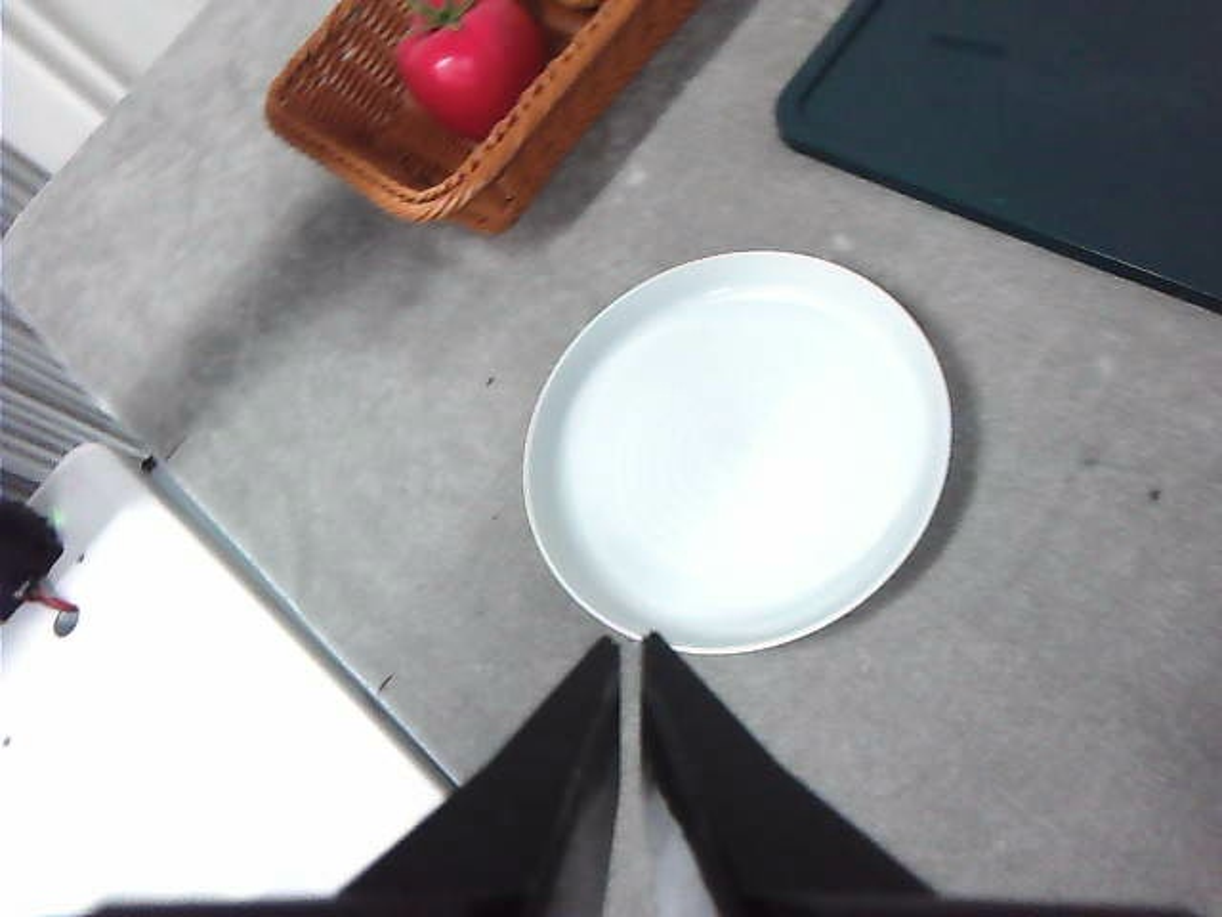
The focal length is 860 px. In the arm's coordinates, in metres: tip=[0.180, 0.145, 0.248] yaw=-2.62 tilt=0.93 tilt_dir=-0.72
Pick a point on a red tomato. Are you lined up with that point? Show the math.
Red tomato: pixel (472, 58)
Where the gripper would land if it went straight down: (873, 819)
Gap right in the image ≈ -0.147 m
Gap up in the image ≈ 0.367 m
Image right, in the arm's axes = (cos(yaw), sin(yaw)) = (cos(-2.62), sin(-2.62)) = (-0.867, -0.498)
Image up, in the arm's axes = (-sin(yaw), cos(yaw)) = (0.498, -0.867)
Move = gap right · image right + gap up · image up = -0.147 · (-0.867, -0.498) + 0.367 · (0.498, -0.867) = (0.310, -0.245) m
Goal = tip + move = (0.180, 0.145) + (0.310, -0.245) = (0.490, -0.100) m
Distance to move = √(0.310² + (-0.245)²) = 0.395 m
Lined up (within 0.02 m)? 0.395 ≥ 0.02, so no
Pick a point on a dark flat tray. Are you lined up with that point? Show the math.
Dark flat tray: pixel (1041, 115)
Where the gripper would land if it went straight down: (873, 819)
Gap right in the image ≈ 0.112 m
Gap up in the image ≈ 0.286 m
Image right, in the arm's axes = (cos(yaw), sin(yaw)) = (cos(-2.62), sin(-2.62)) = (-0.867, -0.498)
Image up, in the arm's axes = (-sin(yaw), cos(yaw)) = (0.498, -0.867)
Move = gap right · image right + gap up · image up = 0.112 · (-0.867, -0.498) + 0.286 · (0.498, -0.867) = (0.045, -0.304) m
Goal = tip + move = (0.180, 0.145) + (0.045, -0.304) = (0.225, -0.159) m
Distance to move = √(0.045² + (-0.304)²) = 0.307 m
Lined up (within 0.02 m)? 0.307 ≥ 0.02, so no
